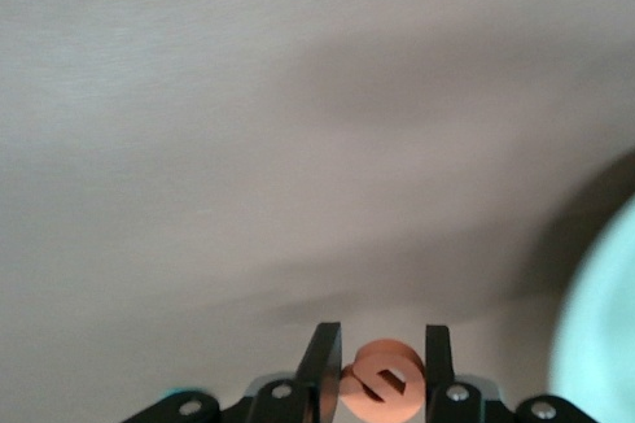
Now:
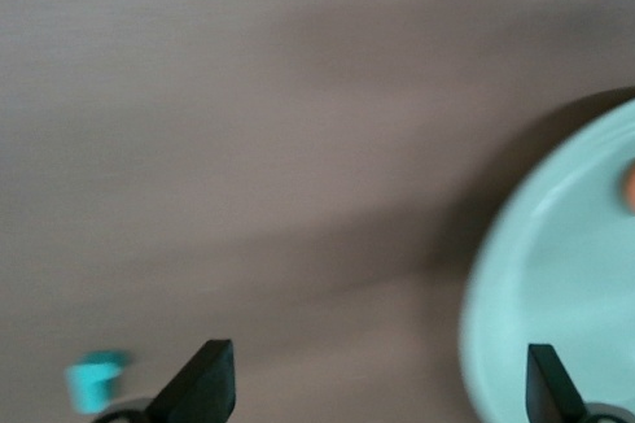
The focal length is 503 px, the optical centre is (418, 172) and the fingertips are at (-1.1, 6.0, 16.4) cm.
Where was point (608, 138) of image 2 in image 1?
out of view
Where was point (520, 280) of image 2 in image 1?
[601, 325]
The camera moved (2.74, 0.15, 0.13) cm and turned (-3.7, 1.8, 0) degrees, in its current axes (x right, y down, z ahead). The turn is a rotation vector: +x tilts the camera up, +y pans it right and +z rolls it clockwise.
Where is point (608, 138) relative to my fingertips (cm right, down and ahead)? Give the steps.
In image 1: out of view, so can't triangulate
Estimated depth ≈ 19.5 cm
Right of the camera = (x - centre x) × depth / focal length = (608 - 418) × 19.5 / 503 = 7.4 cm
Down from the camera = (y - centre y) × depth / focal length = (138 - 172) × 19.5 / 503 = -1.3 cm
From the fingertips = (right, down, depth) - fingertips = (7.4, -1.3, 19.5) - (-1.1, 6.0, 16.4) = (8.5, -7.3, 3.1) cm
Between the fingers? no
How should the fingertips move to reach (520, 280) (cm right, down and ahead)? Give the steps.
In image 1: (601, 325)
Lens distortion: small
With the camera's turn undone = (601, 325) rotated by (3.7, -1.8, 0) degrees = (580, 289)
Disparity in x = 580 - 520 = 60 px
Pixels from centre = 580 - 418 = 162 px
Depth = (focal length × move right - pixels from centre × move ahead) / disparity = (503 × 2.74 - 162 × 0.13) / 60 = (1378.22 - 21.06) / 60 = 1357.16 / 60 = 22.6 cm
Right of the camera = (x - centre x) × depth / focal length = (520 - 418) × 22.6 / 503 = 4.6 cm
Down from the camera = (y - centre y) × depth / focal length = (280 - 172) × 22.6 / 503 = 4.9 cm
From the fingertips = (right, down, depth) - fingertips = (4.6, 4.9, 22.6) - (-1.1, 6.0, 16.4) = (5.7, -1.1, 6.2) cm
Between the fingers? no
